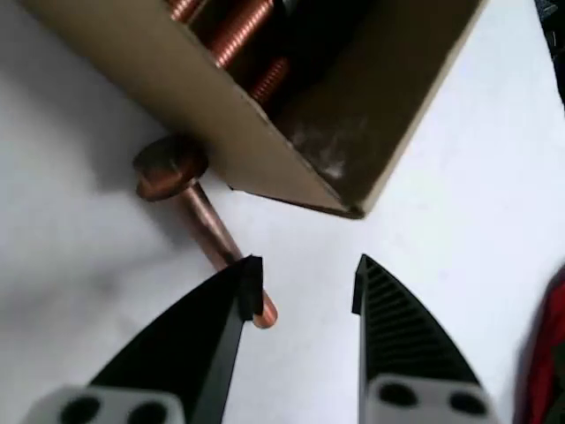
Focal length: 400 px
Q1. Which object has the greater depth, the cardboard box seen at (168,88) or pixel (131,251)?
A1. pixel (131,251)

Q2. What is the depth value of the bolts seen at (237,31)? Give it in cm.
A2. 11.8cm

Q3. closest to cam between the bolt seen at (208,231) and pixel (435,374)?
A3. pixel (435,374)

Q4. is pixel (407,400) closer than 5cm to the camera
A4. no

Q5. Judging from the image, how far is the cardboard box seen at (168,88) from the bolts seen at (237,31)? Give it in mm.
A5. 37mm

